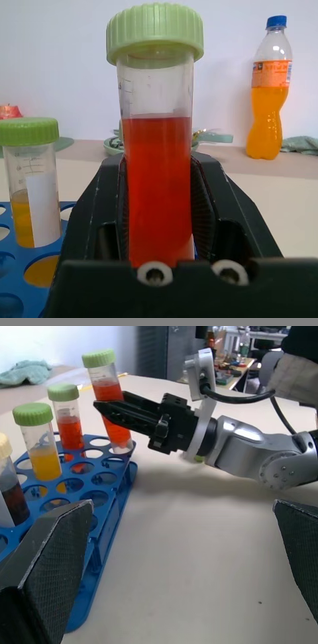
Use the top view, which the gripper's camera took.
**Question:** Tell me the actual length of the orange bottle at (269,90). No need to be exact.
**Answer:** approximately 10 inches

**Question:** Report the depth value at the orange bottle at (269,90). No need to be exact.
**Answer:** approximately 18 inches

**Question:** Report the depth value at the red tube at (155,178). No need to be exact.
**Answer:** approximately 3 inches

